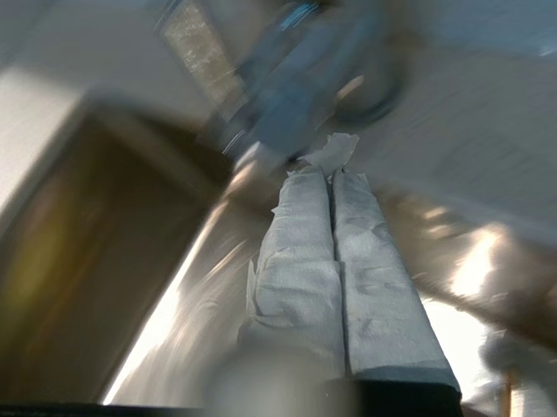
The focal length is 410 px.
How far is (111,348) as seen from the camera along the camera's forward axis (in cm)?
50.1

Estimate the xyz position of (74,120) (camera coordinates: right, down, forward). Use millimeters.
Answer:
(-188, -82, 383)

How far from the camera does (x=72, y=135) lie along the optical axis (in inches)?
15.16

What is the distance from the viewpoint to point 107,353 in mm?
500

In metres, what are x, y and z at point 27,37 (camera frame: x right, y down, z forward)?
(-0.292, -0.199, 0.481)

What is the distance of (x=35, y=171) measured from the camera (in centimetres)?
37.3

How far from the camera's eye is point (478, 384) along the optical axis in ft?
1.11

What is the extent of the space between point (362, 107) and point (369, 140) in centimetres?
1.8

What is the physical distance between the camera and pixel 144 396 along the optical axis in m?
0.47

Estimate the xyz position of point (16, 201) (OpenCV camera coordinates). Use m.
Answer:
(-0.231, -0.006, 0.366)

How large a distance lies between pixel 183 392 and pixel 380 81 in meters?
0.39

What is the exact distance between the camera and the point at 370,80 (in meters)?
0.21

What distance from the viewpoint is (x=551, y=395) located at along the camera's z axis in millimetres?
312

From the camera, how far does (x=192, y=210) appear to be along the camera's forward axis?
0.52 metres
